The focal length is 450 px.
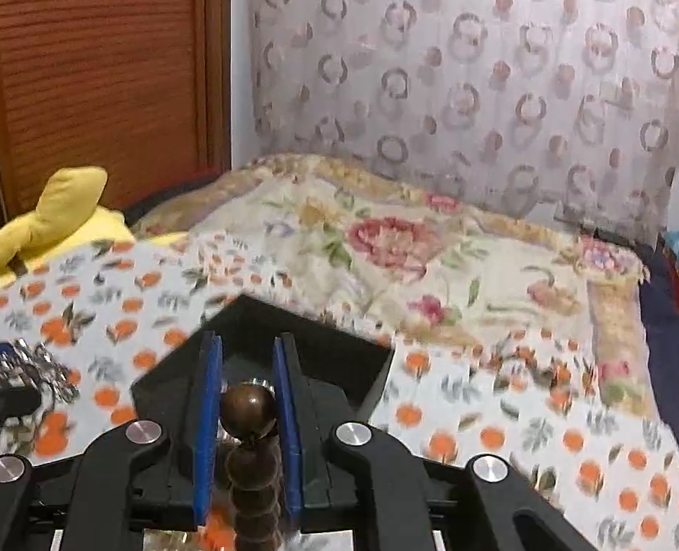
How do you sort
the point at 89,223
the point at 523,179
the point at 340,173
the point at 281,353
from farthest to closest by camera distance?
the point at 523,179 → the point at 340,173 → the point at 89,223 → the point at 281,353

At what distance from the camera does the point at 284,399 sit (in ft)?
0.308

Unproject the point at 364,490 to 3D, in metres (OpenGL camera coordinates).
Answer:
(0.006, -0.038, -0.072)

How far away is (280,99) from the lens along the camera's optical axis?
2.163 metres

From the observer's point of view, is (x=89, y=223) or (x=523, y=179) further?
(x=523, y=179)

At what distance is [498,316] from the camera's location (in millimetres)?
929

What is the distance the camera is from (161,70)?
1057 millimetres

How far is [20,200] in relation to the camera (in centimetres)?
75.9

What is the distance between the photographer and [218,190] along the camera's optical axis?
1210mm

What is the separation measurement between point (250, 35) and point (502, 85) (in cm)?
129.3

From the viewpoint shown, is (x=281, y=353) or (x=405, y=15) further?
(x=405, y=15)

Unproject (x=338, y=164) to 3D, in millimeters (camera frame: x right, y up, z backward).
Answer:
(3, 373, -1483)

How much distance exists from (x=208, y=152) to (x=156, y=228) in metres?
0.502

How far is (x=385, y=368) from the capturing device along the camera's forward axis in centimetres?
29.9

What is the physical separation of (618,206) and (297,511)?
2.212 m

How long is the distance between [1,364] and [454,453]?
0.301 meters

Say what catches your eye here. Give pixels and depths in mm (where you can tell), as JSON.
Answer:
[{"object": "dark brown bead bracelet", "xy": [254, 500]}, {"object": "bed", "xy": [428, 249], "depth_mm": 1148}, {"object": "box", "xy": [343, 357], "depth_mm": 324}]

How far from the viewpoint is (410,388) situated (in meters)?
0.354
